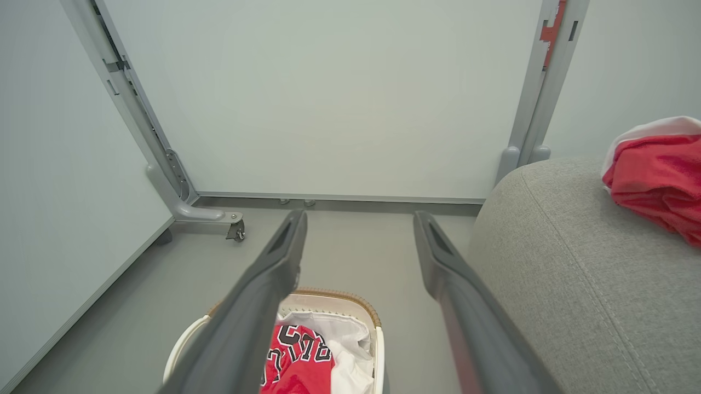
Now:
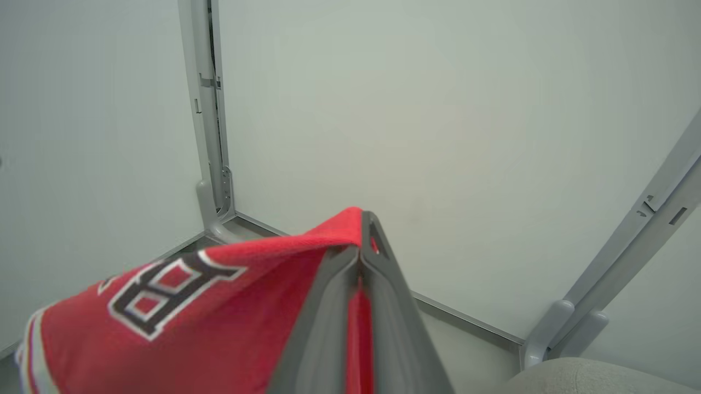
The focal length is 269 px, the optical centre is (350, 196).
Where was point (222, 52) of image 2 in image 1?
[116, 26]
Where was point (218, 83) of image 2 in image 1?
[125, 63]
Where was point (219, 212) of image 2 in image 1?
[181, 197]
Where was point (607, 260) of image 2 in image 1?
[531, 95]
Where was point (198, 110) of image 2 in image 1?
[115, 92]
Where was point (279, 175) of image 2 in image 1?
[224, 135]
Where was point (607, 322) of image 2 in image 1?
[549, 152]
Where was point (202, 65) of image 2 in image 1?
[102, 49]
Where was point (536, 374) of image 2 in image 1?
[494, 191]
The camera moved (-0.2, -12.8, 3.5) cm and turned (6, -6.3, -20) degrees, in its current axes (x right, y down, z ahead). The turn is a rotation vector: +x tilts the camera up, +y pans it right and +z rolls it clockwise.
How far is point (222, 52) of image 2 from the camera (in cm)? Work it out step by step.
Match in image 1: (116, 26)
Lens distortion: too large to triangulate
Estimated depth ≈ 67.6 cm
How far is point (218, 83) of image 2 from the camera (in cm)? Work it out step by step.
Match in image 1: (125, 63)
Lens distortion: too large to triangulate
Estimated depth ≈ 72.0 cm
